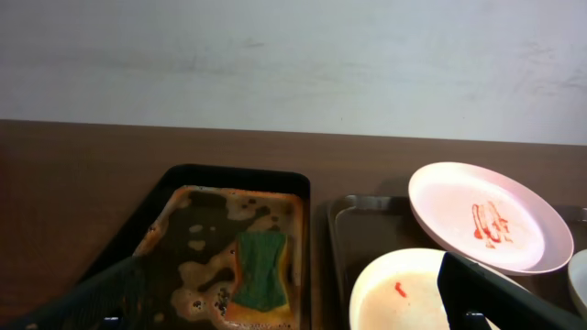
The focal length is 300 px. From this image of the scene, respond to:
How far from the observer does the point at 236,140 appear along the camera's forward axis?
57.6 centimetres

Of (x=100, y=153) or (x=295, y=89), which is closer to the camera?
(x=100, y=153)

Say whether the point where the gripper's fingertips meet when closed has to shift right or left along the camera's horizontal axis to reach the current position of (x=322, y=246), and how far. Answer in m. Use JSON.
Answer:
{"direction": "right", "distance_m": 0.033}

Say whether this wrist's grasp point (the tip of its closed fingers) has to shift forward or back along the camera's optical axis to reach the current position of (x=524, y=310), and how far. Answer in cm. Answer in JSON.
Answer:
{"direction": "back", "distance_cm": 3.1}

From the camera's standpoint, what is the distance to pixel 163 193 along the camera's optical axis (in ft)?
1.237

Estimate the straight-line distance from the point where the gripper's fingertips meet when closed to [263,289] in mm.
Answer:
202

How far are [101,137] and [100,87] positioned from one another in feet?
0.331

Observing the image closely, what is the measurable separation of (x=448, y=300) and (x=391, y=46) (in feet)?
1.810

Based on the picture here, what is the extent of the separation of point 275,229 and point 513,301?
0.297 meters

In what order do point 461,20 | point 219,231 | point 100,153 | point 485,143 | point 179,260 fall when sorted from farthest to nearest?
1. point 485,143
2. point 461,20
3. point 100,153
4. point 219,231
5. point 179,260

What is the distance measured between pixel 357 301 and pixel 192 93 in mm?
483

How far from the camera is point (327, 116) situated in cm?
61.9

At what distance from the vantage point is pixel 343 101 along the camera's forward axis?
0.605m

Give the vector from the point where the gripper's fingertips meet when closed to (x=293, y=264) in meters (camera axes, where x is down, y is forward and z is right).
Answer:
(0.068, 0.212, 0.001)

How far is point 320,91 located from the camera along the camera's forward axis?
591 millimetres

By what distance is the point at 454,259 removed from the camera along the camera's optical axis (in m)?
0.092

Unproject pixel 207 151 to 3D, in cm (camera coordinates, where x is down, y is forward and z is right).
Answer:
(-2.5, 52.9, -15.4)

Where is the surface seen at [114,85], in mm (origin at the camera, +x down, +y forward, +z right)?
(-154, 564, -344)

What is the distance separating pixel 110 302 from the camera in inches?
2.65

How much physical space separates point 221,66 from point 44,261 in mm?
403

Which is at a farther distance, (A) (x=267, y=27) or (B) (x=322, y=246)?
(A) (x=267, y=27)

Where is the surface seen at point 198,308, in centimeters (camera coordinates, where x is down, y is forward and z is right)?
(12.4, 25.8, -8.3)

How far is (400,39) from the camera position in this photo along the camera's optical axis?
0.552 m

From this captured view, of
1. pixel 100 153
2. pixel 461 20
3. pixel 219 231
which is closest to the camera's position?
pixel 219 231

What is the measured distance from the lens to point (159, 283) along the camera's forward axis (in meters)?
0.088

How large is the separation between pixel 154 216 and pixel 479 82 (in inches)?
25.15

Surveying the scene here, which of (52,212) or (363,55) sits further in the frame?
(363,55)
